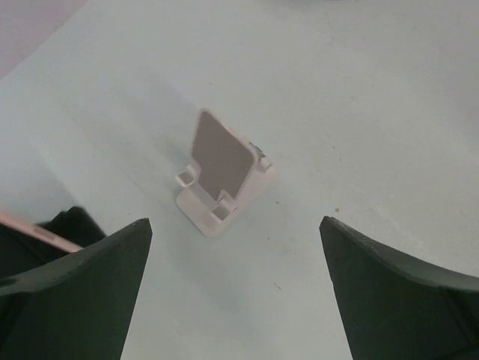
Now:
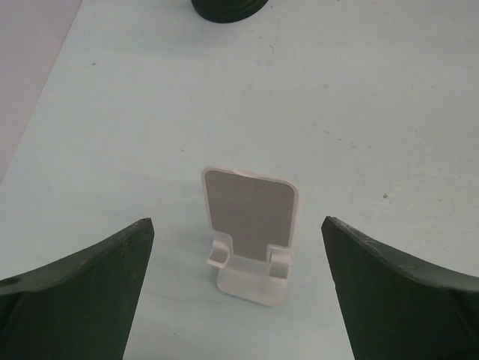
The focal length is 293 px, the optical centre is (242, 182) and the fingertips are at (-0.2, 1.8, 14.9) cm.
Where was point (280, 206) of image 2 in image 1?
[241, 166]
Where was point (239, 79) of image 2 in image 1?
[289, 51]
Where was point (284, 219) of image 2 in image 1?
[240, 177]
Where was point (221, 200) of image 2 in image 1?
[205, 138]
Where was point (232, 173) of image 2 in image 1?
[219, 123]
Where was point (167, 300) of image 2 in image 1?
[136, 186]
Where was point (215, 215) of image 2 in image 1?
[196, 146]
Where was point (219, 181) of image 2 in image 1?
[210, 123]
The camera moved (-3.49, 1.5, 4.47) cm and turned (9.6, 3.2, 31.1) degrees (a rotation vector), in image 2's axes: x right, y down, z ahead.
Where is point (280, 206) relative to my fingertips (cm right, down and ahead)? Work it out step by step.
Same point in image 1: (241, 166)
Lens distortion: small
With the camera's turn undone = (241, 166) rotated by (-9.6, -3.2, -31.1) degrees = (230, 220)
Disparity in x = 230 - 280 = -50 px
Pixels from centre = 230 - 242 = -12 px
Depth = (focal length × move right - pixels from centre × move ahead) / disparity = (293 × (-3.49) - (-12) × 4.47) / (-50) = (-1022.57 - (-53.64)) / (-50) = -968.93 / (-50) = 19.4 cm
Right of the camera = (x - centre x) × depth / focal length = (280 - 242) × 19.4 / 293 = 2.5 cm
Down from the camera = (y - centre y) × depth / focal length = (206 - 182) × 19.4 / 293 = 1.6 cm
From the fingertips = (right, down, depth) - fingertips = (2.5, 1.6, 19.4) - (-0.2, 1.8, 14.9) = (2.7, -0.2, 4.5) cm
Between the fingers? no
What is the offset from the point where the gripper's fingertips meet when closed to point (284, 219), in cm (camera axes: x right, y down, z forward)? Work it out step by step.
Same point in image 1: (240, 177)
Lens distortion: small
With the camera's turn undone = (240, 177) rotated by (-9.6, -3.2, -31.1) degrees = (235, 230)
Disparity in x = 235 - 284 = -49 px
Pixels from centre = 235 - 242 = -7 px
Depth = (focal length × move right - pixels from centre × move ahead) / disparity = (293 × (-3.49) - (-7) × 4.47) / (-49) = (-1022.57 - (-31.29)) / (-49) = -991.28 / (-49) = 20.2 cm
Right of the camera = (x - centre x) × depth / focal length = (284 - 242) × 20.2 / 293 = 2.9 cm
Down from the camera = (y - centre y) × depth / focal length = (219 - 182) × 20.2 / 293 = 2.6 cm
From the fingertips = (right, down, depth) - fingertips = (2.9, 2.6, 20.2) - (-0.2, 1.8, 14.9) = (3.1, 0.8, 5.3) cm
Between the fingers? no
